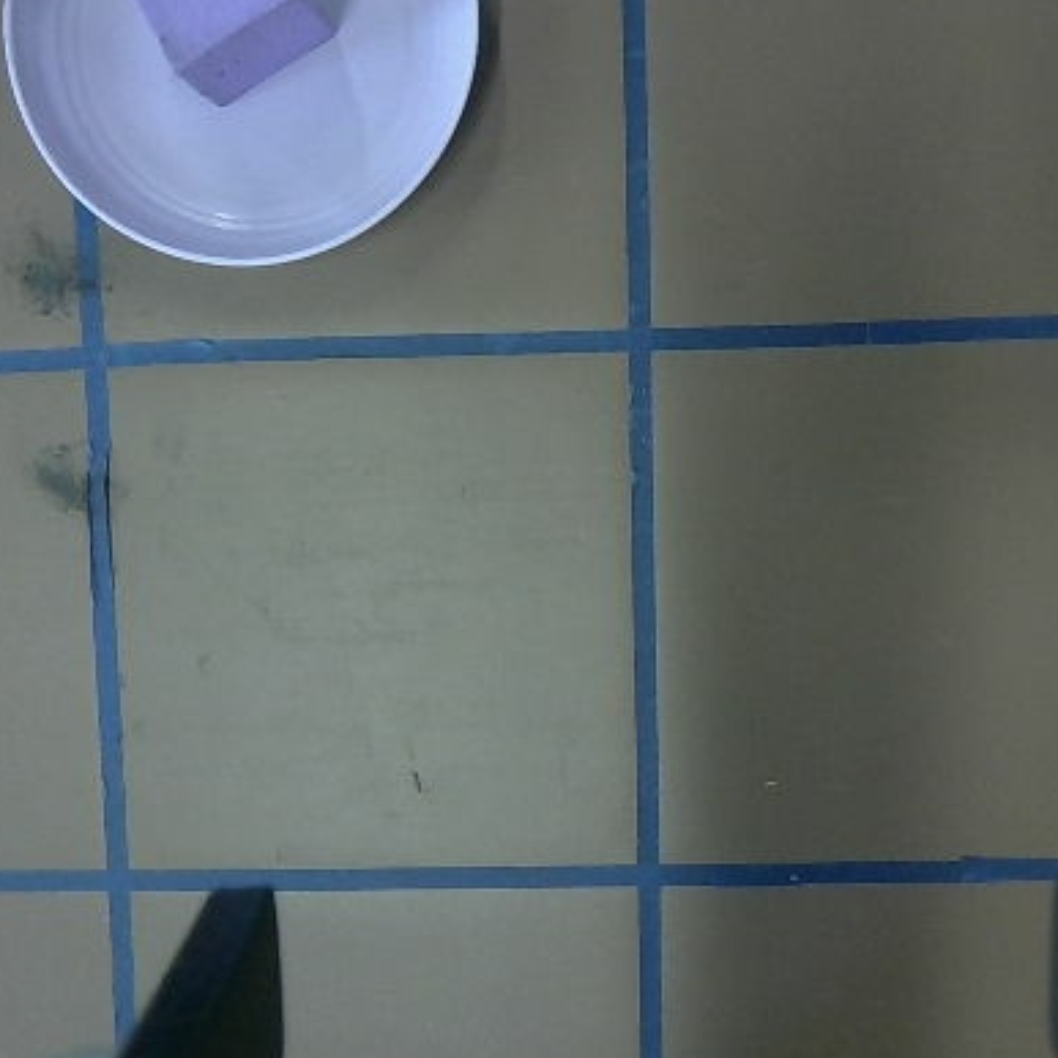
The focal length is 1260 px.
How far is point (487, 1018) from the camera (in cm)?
57.2
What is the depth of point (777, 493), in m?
0.552
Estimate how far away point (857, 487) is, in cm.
55.1
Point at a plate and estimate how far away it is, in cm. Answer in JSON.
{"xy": [266, 179], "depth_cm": 54.7}
